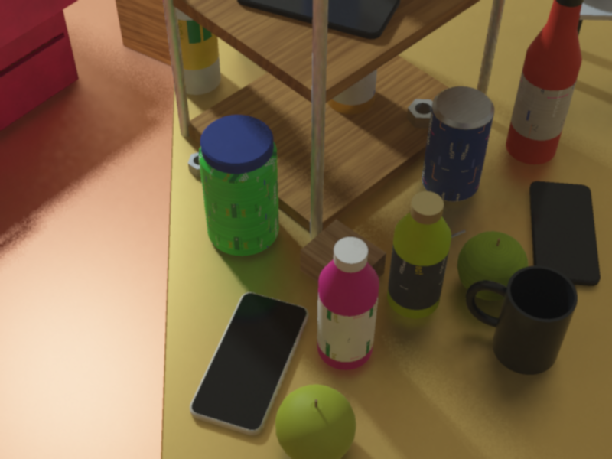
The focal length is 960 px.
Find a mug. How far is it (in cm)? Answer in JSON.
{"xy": [521, 330], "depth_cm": 89.9}
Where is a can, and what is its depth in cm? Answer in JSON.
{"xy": [457, 142], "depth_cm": 101.8}
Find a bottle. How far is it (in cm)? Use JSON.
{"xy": [419, 258], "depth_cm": 91.4}
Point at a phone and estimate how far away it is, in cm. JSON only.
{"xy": [564, 230], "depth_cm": 105.6}
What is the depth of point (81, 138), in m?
2.036
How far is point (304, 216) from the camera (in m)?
1.058
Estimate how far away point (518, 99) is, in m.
1.087
